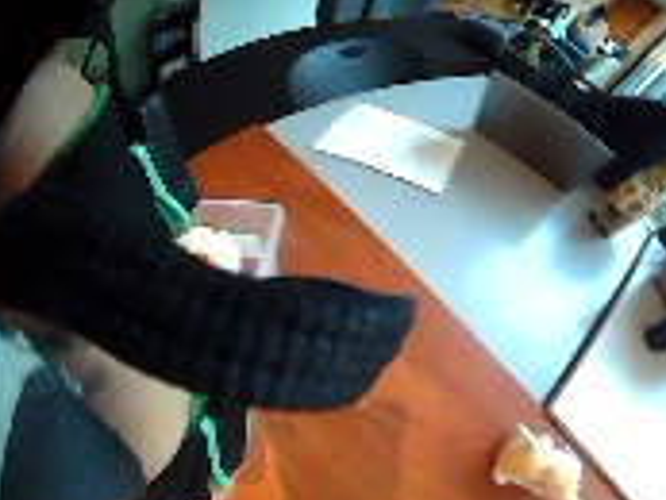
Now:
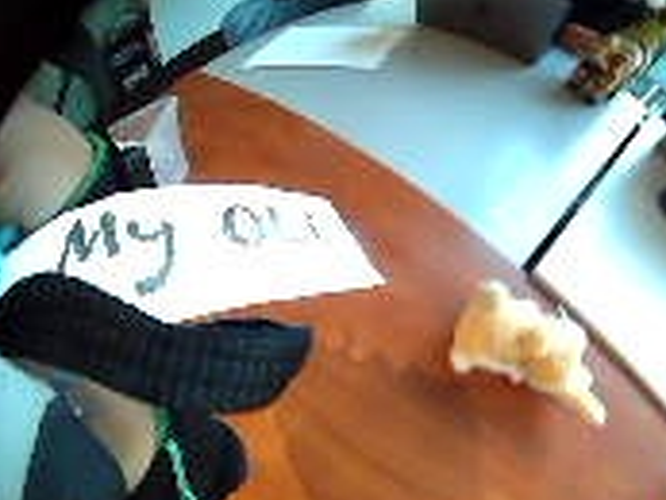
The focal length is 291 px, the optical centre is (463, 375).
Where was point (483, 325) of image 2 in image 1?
[517, 458]
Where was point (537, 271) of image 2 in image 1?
[552, 408]
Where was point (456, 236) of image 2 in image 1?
[499, 375]
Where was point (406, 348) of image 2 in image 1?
[461, 462]
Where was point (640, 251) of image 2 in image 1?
[626, 382]
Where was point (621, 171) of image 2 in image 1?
[622, 308]
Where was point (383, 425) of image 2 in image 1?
out of view
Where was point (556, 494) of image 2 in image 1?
out of view
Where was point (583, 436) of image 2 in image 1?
out of view
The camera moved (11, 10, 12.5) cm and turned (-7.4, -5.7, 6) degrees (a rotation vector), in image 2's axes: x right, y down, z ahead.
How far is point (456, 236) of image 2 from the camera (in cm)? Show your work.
Match in image 1: (499, 375)
Lens distortion: too large to triangulate
Estimated depth ≈ 33.2 cm
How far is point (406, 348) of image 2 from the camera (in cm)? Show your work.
Match in image 1: (461, 462)
Lens distortion: small
Corrected for the turn = (461, 462) rotated by (7.4, 5.7, -6) degrees = (497, 421)
Parallax in x = 497 - 406 = 91 px
Pixels from centre = 497 - 463 = 34 px
Depth = (focal length * move right - pixels from centre * move ahead) / parallax = (291 * 11 - 34 * 12.5) / 91 = (3201 - 425) / 91 = 2776 / 91 = 30.5 cm
